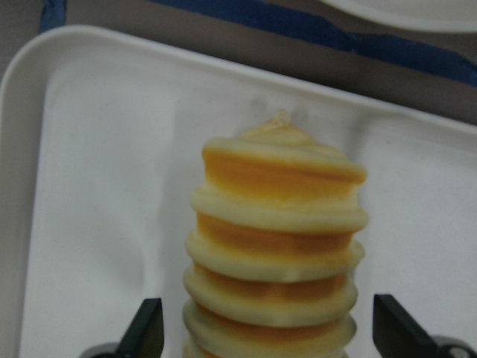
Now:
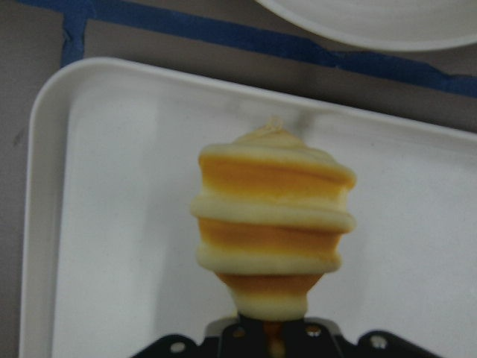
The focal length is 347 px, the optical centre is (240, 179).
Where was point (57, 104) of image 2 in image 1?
[31, 77]
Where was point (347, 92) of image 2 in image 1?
[363, 81]
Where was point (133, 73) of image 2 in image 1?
[120, 46]
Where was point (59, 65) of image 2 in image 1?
[37, 32]
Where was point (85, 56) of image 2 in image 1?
[66, 23]
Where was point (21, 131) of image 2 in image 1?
out of view
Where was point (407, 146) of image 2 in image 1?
[427, 146]
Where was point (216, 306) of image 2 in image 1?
hidden
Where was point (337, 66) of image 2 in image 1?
[353, 50]
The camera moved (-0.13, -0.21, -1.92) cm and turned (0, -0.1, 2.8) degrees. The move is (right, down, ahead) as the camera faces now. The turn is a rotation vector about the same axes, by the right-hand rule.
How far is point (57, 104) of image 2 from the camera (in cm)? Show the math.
Same point in image 1: (31, 77)
Lens distortion: small
Without the rotation = (31, 77) rotated by (0, 0.1, -2.8) degrees = (27, 87)
Shift in x = 27 − 57 = -30 px
Pixels from centre = 27 − 240 = -213 px
Depth = (focal length × move right − pixels from centre × move ahead) ÷ shift = (347 × (-0.13) − (-213) × (-1.92)) ÷ (-30) = (-45.11 − 408.96) ÷ (-30) = -454.07 ÷ (-30) = 15.1 cm
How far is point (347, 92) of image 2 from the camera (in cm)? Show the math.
Same point in image 1: (363, 81)
Lens distortion: small
Without the rotation = (363, 81) rotated by (0, 0.1, -2.8) degrees = (359, 75)
Shift in y = 75 − 92 = -17 px
Pixels from centre = 75 − 179 = -104 px
Depth = (focal length × move down − pixels from centre × move ahead) ÷ shift = (347 × (-0.21) − (-104) × (-1.92)) ÷ (-17) = (-72.87 − 199.68) ÷ (-17) = -272.55 ÷ (-17) = 16.0 cm
